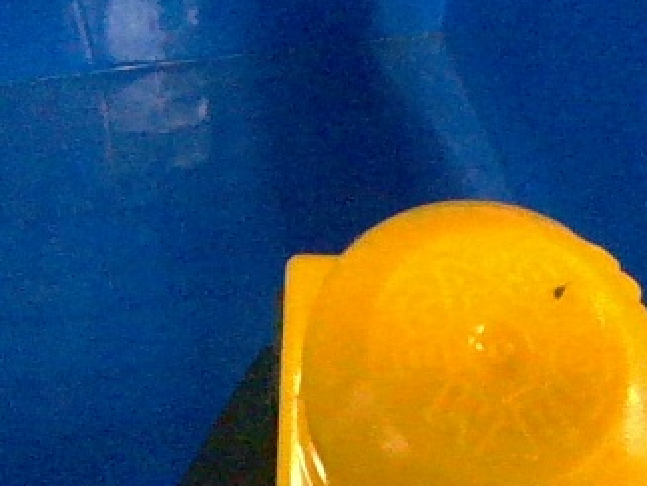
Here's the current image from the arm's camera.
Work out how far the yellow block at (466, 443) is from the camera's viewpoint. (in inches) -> 2.5in
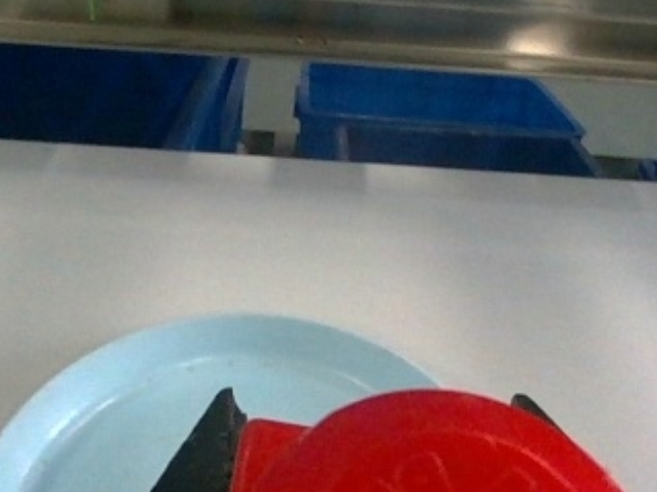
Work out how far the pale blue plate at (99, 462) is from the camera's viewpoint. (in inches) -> 11.9in
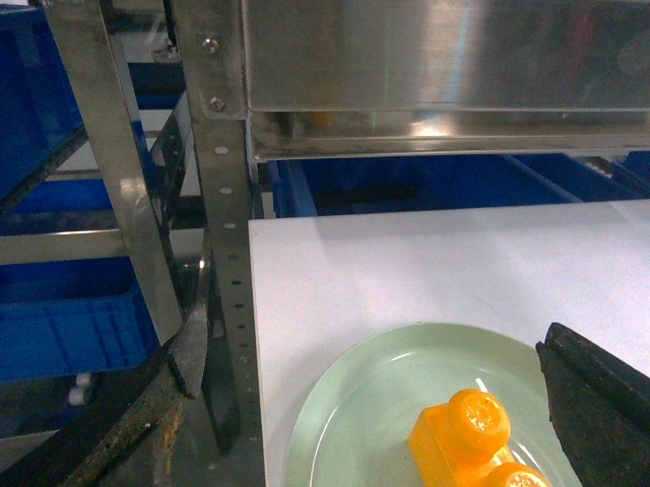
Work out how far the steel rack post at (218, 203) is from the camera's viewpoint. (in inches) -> 17.4in
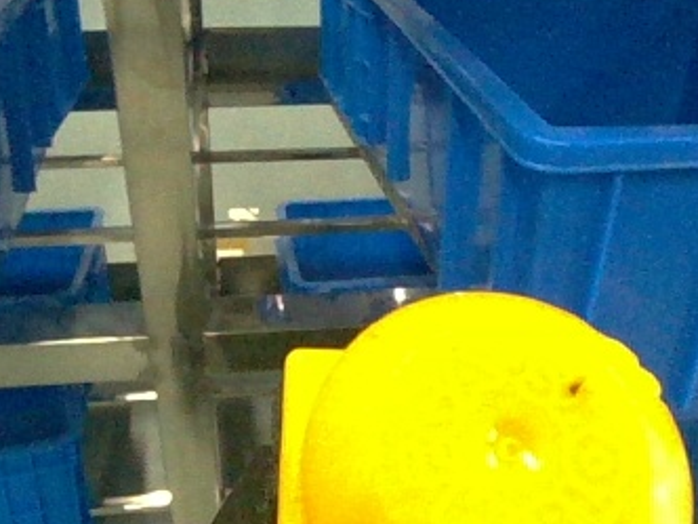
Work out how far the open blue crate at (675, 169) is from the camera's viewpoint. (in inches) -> 15.0in
